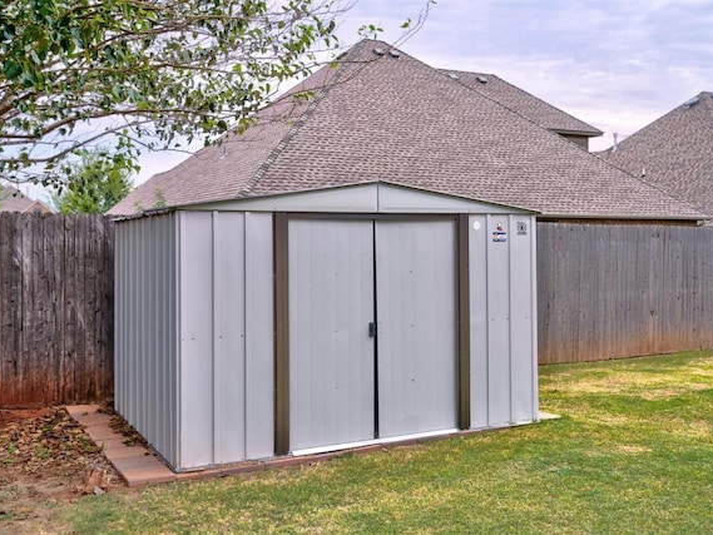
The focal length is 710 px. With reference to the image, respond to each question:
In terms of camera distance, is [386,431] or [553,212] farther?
[553,212]

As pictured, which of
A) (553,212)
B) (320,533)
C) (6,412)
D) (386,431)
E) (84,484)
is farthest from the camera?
(553,212)

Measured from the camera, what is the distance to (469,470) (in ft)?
16.8

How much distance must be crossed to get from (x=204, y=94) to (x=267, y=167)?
604 cm

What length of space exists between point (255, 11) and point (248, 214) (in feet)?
6.69

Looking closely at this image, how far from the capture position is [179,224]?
516 centimetres

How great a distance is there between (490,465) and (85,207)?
25.0 meters

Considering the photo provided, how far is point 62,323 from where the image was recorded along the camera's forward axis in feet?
24.1

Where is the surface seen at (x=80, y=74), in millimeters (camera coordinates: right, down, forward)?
(-2270, -1589, 5875)

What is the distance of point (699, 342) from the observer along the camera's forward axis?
11.3 meters

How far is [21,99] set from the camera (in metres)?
5.71

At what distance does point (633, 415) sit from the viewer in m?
6.82

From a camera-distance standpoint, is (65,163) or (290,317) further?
(65,163)

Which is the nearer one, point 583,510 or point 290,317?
point 583,510

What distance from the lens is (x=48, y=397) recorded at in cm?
728

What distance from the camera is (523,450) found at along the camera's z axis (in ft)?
18.5

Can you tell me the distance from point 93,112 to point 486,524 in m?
4.93

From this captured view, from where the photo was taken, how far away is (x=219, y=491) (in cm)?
473

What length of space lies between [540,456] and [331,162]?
879 cm

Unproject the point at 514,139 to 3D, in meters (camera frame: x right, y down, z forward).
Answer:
(3.68, -2.98, 16.46)

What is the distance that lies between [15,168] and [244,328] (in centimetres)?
307

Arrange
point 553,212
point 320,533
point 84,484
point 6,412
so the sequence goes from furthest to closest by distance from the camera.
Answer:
point 553,212
point 6,412
point 84,484
point 320,533

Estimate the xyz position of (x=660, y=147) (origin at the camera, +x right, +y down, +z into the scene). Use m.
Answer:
(9.76, -3.86, 22.56)
